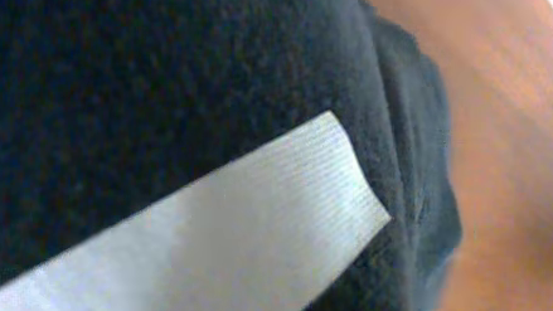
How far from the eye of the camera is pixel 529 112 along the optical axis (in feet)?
1.45

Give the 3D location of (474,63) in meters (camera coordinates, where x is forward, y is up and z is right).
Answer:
(0.404, 0.094, 0.202)

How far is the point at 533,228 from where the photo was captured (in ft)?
1.46

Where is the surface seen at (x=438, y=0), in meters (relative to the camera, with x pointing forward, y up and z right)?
(0.385, 0.149, 0.156)

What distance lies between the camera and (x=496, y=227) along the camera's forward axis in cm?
41.7

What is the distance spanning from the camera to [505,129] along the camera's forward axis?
424 millimetres

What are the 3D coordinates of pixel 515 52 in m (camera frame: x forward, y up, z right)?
(0.432, 0.115, 0.264)

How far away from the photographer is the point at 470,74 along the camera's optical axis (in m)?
0.40

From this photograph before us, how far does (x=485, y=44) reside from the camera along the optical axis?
0.41 m

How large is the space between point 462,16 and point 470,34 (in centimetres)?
1.9

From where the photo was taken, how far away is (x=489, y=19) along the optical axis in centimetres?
41.5

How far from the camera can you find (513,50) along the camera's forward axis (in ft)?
1.41

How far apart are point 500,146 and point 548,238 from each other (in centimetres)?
14.3

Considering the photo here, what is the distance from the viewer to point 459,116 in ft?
1.29
